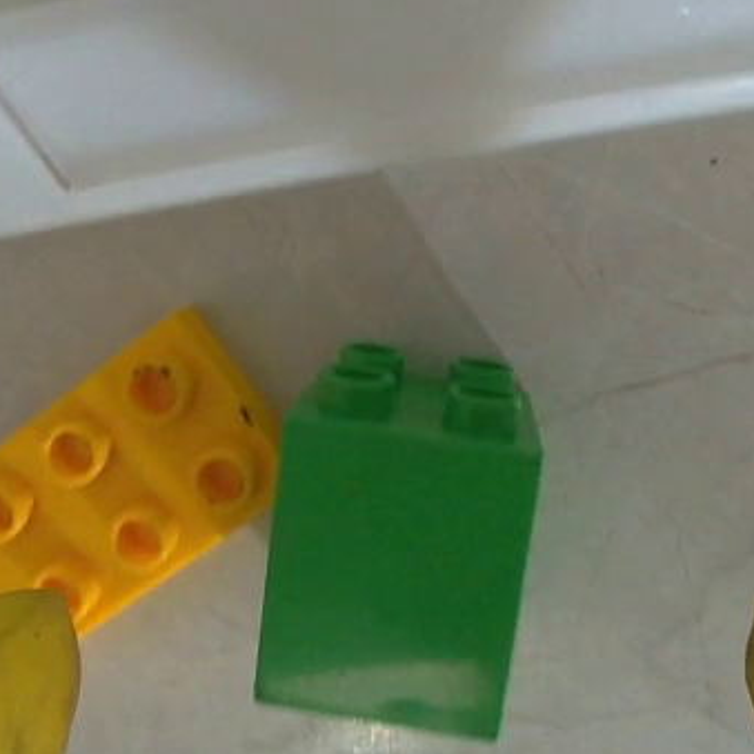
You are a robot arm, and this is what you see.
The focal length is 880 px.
[request] Would the loose green lego at (403, 548) have to shift right in the image to move horizontally toward the flat yellow lego at (85, 490)?
1) no
2) yes
[reply] 1
[request] To guard the flat yellow lego at (85, 490) against a sideways collision with the loose green lego at (403, 548), on which side of the flat yellow lego at (85, 490) should a bumper go, left or right?
1) right
2) left
[reply] 1
